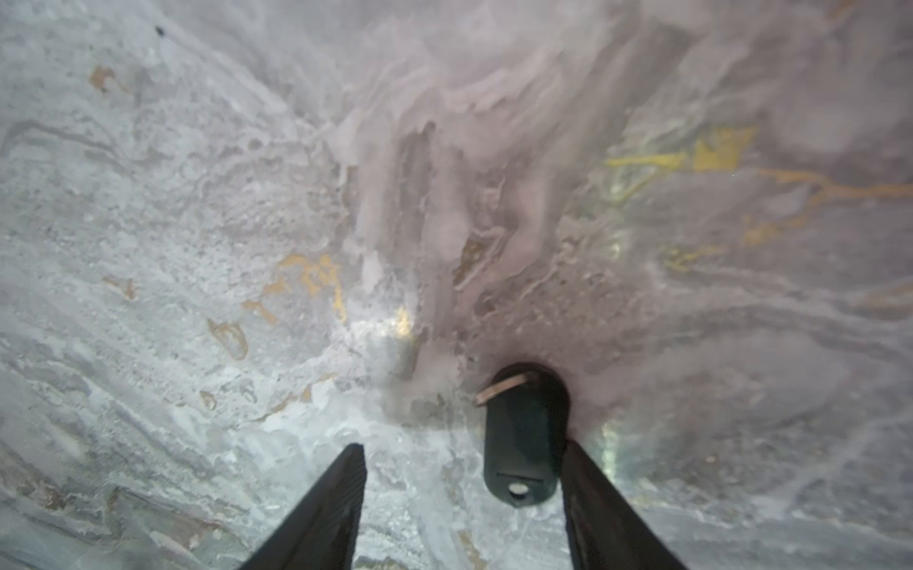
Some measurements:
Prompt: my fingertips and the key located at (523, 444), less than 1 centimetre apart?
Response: No

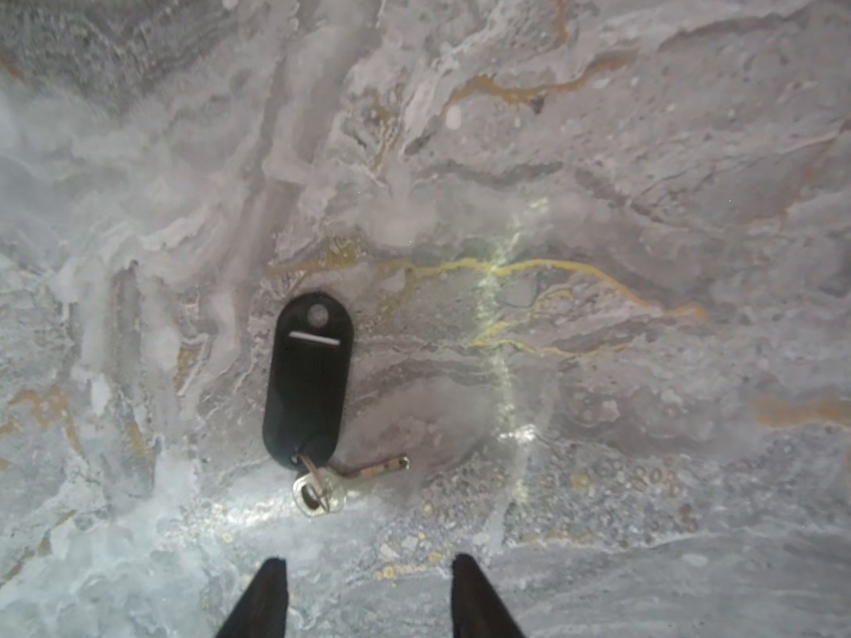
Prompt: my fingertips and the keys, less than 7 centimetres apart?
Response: Yes

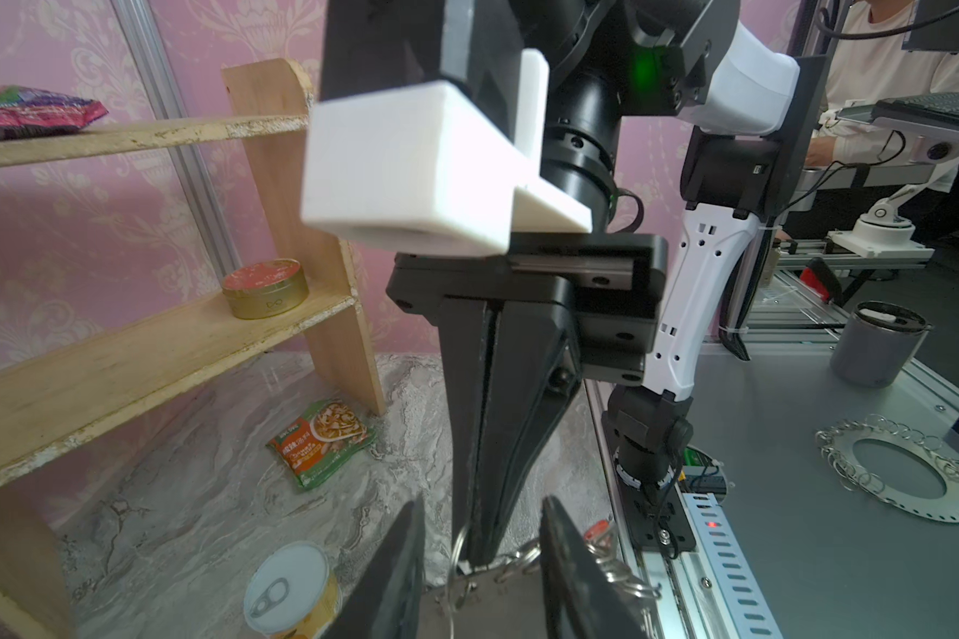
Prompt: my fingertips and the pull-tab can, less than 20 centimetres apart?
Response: No

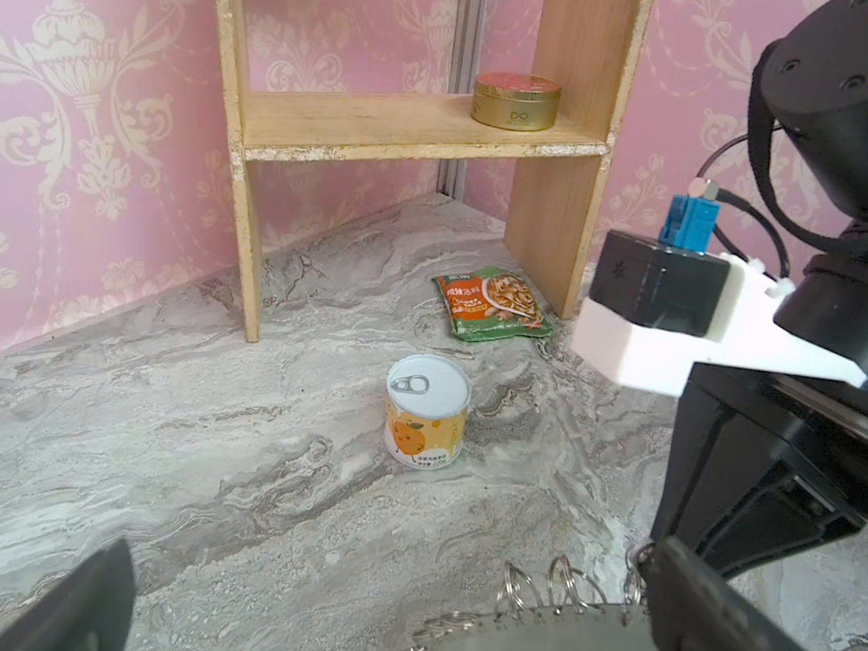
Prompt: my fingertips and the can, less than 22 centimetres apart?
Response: No

